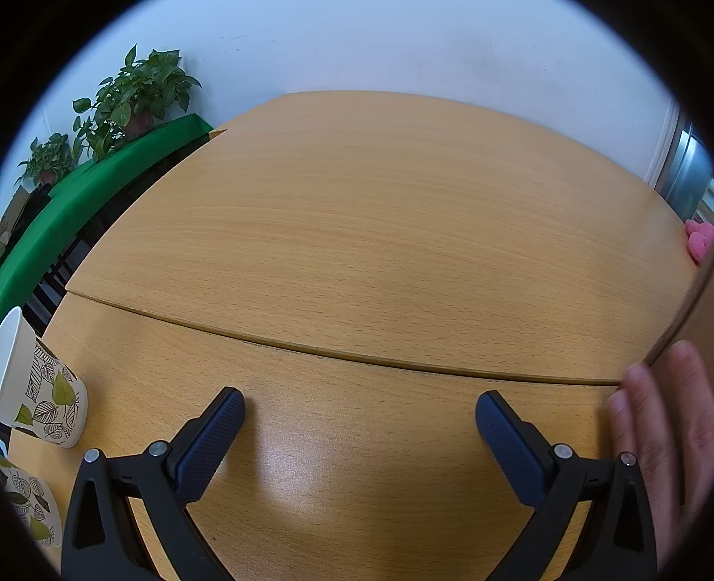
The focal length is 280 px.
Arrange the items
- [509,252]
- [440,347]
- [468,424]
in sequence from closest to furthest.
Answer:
[468,424] → [440,347] → [509,252]

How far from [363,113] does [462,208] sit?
0.328m

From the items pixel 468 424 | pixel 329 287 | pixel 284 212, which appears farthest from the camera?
pixel 284 212

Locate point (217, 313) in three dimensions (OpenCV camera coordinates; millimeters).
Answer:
(-79, 2, 139)

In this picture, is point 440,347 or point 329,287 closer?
point 440,347

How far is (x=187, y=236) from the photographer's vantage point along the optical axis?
181 millimetres

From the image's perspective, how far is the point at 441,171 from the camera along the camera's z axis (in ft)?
0.805

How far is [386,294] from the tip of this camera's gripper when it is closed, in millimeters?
48

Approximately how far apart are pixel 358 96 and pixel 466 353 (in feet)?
2.145

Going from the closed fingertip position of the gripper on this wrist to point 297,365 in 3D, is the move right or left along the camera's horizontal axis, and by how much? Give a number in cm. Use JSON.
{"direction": "left", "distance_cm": 2.8}

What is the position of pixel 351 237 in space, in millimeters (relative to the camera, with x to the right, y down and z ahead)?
(-5, -47, 175)

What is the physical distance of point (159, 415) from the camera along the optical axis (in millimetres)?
102

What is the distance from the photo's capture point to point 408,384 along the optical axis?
0.385ft

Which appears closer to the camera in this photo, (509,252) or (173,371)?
(173,371)

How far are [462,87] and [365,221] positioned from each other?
2.304 ft

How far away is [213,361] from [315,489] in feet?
0.256

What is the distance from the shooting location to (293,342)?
12.9 centimetres

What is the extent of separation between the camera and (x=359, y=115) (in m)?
0.379

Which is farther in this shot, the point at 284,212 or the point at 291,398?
the point at 284,212

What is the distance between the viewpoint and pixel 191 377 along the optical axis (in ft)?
0.380

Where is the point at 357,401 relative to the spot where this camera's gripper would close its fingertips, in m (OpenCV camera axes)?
(0.000, 0.005, -0.018)

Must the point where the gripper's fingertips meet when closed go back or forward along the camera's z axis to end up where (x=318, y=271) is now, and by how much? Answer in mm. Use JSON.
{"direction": "forward", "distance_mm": 26}

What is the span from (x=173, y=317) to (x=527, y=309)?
0.692ft

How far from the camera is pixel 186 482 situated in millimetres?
56

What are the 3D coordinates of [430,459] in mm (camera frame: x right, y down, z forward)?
(29, 61, 97)

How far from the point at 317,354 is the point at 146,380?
98 millimetres

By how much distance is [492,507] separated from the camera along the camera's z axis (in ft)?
0.267
